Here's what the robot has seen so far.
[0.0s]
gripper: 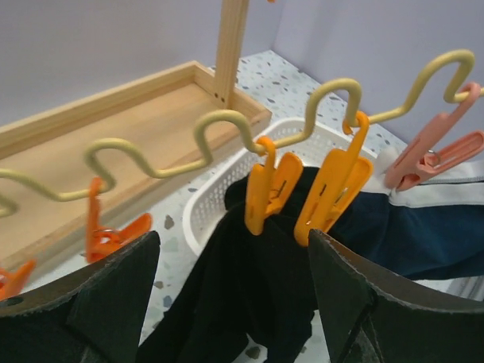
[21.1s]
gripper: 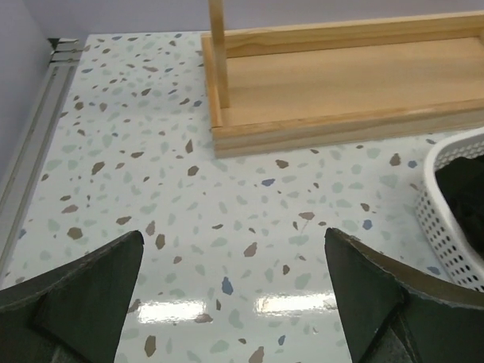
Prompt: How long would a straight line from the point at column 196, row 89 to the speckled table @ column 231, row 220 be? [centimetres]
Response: 25.7 cm

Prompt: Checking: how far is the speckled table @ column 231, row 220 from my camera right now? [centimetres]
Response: 41.0 cm

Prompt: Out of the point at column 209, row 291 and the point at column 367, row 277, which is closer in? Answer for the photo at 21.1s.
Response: The point at column 367, row 277

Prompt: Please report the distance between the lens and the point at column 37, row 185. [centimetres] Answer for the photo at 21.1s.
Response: 44.3 cm

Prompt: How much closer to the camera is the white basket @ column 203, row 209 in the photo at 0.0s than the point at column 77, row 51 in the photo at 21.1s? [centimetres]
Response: 17.4 cm

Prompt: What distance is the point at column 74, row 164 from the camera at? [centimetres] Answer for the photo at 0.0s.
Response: 52.1 cm

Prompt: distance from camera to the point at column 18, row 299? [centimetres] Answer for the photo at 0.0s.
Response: 7.6 cm

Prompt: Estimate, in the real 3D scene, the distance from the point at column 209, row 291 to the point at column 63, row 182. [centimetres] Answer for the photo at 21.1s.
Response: 26.2 cm

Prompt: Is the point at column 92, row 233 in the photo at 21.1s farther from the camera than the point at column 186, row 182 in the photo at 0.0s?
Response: No

